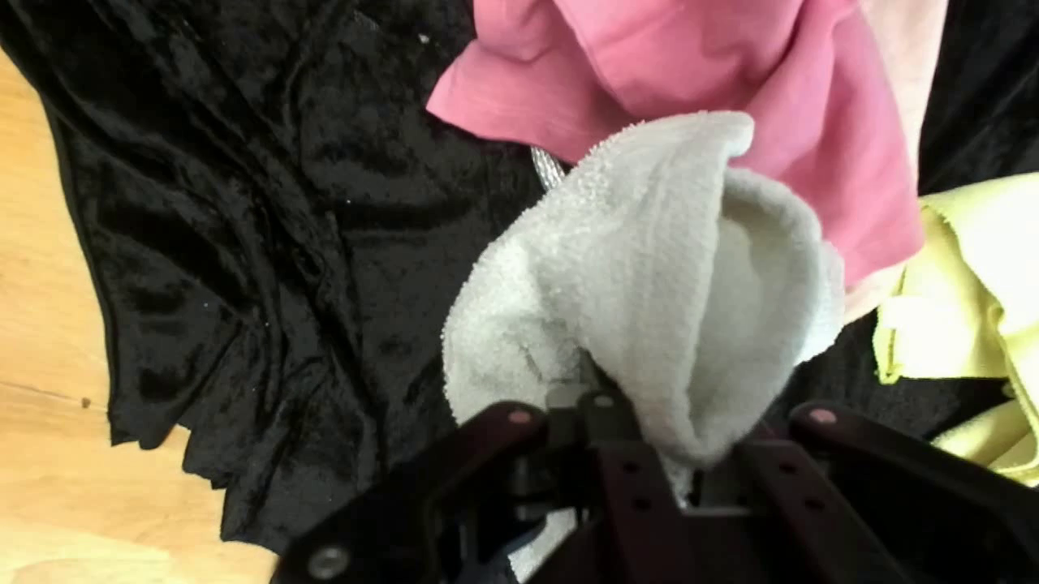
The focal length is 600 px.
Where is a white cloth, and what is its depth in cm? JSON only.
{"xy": [666, 268], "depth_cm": 12.6}
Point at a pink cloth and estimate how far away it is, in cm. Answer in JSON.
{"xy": [575, 67], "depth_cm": 26.7}
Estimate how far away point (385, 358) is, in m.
0.334
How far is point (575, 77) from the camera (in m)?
0.271
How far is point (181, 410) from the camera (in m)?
0.326
